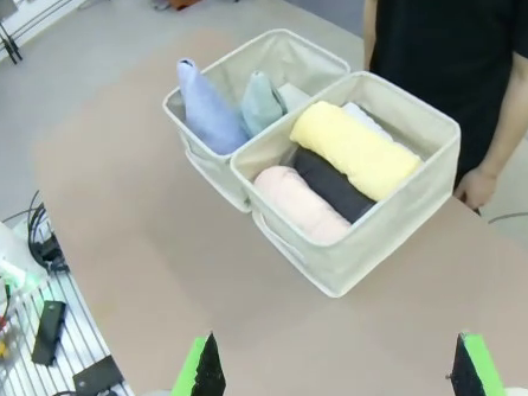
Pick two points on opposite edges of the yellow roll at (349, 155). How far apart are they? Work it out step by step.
Real size ~ 7.3 cm
Edge pixels: (340, 171), (367, 129)
Size in the image = sqrt((367 - 340)**2 + (171 - 129)**2) = 50 px
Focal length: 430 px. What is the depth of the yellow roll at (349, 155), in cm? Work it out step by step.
Depth = focal length * real size / size in the image = 430 * 7.3 / 50 = 62.8 cm
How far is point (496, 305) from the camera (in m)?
0.593
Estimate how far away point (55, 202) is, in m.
0.801
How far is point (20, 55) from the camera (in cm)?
300.7
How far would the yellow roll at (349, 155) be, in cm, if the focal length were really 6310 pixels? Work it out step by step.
Depth = focal length * real size / size in the image = 6310 * 7.3 / 50 = 921.3 cm
